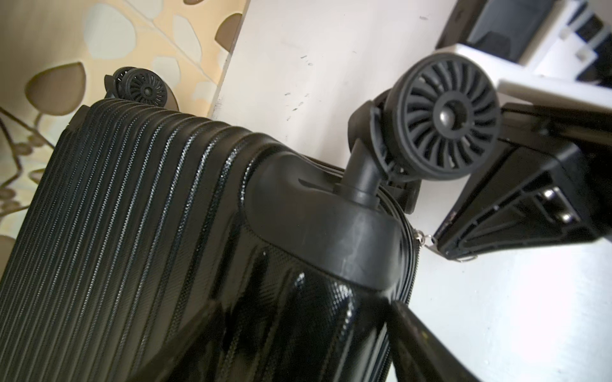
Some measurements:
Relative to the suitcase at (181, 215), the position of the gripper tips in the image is lower.
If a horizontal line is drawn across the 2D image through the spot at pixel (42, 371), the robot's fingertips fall above it.
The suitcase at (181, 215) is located 8.5 centimeters from the end effector's fingertips.
